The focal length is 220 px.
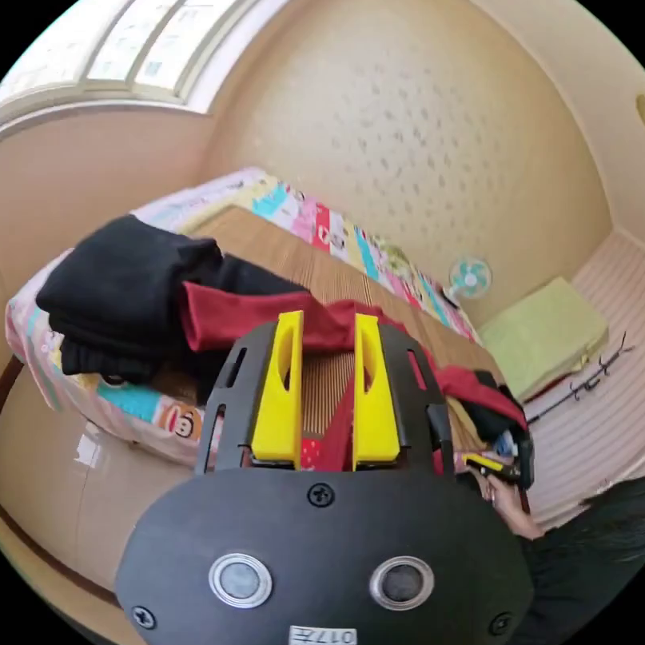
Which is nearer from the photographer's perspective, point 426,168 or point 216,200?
point 216,200

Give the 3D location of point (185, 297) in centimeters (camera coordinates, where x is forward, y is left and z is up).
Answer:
(29.2, 20.0, 3.5)

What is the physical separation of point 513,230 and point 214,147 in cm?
269.8

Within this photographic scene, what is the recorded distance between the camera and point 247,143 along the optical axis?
4.279ft

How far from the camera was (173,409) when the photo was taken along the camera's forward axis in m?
0.320

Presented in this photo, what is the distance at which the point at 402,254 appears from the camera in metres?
1.583

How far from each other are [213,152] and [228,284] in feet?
5.474

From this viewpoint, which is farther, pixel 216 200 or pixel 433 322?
pixel 433 322

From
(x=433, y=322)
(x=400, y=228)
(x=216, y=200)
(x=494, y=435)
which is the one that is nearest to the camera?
(x=494, y=435)

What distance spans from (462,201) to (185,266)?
2011 millimetres

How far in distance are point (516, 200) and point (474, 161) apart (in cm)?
58.2

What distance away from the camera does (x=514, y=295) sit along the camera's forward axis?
2.020 meters

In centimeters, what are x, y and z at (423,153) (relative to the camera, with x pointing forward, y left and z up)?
(129.0, -74.1, 126.3)

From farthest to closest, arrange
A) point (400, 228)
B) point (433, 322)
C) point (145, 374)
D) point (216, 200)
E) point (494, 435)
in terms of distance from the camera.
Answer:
point (400, 228) > point (433, 322) > point (216, 200) > point (494, 435) > point (145, 374)

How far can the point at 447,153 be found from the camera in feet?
4.131

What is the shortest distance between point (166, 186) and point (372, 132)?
1.482 metres

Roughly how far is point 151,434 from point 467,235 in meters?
2.299

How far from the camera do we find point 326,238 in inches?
46.28

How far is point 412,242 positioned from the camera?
1762 mm

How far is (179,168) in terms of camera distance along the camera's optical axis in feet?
3.757

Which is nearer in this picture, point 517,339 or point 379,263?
point 379,263

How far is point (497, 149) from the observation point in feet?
3.723

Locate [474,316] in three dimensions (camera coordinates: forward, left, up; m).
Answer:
(2.256, -1.759, 0.069)
